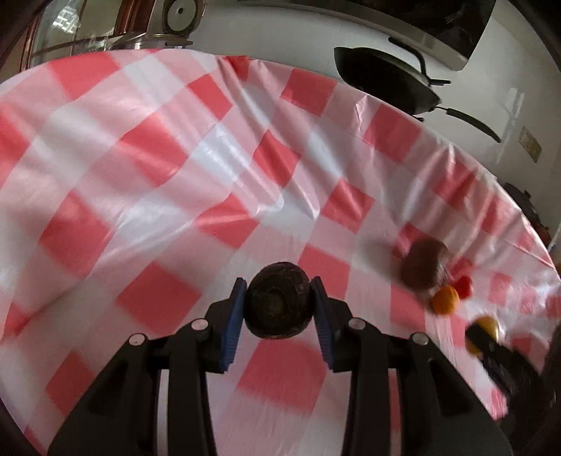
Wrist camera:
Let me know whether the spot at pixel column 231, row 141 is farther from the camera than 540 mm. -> No
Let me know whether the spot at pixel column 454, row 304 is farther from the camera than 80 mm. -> Yes
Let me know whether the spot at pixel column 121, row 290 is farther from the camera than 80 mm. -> Yes
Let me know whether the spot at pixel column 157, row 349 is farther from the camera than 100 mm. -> No
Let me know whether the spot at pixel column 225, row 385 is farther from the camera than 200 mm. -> No
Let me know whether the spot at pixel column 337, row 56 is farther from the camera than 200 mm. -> Yes
